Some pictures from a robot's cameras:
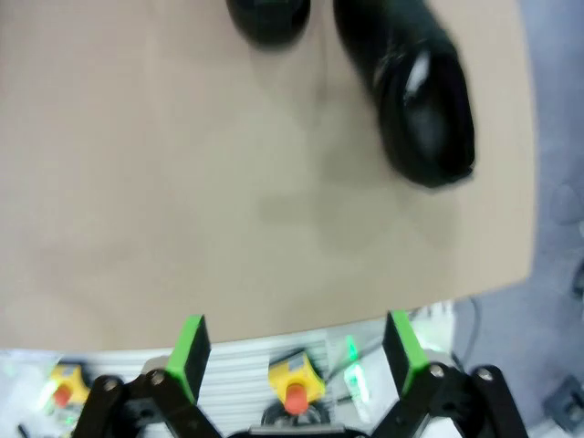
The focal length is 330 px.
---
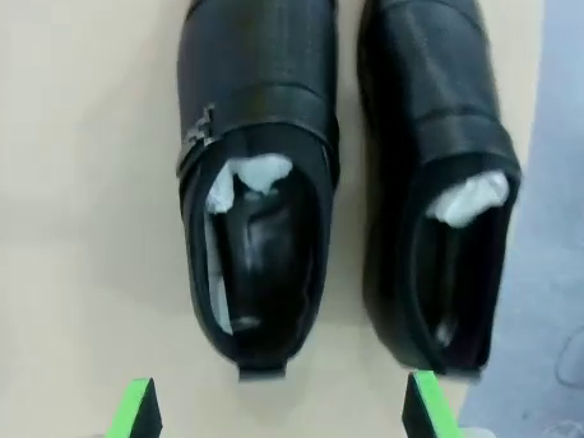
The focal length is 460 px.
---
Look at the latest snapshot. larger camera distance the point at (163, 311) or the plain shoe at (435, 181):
the point at (163, 311)
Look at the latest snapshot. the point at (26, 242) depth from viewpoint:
0.28 m
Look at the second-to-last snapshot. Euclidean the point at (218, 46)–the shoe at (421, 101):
0.20 m
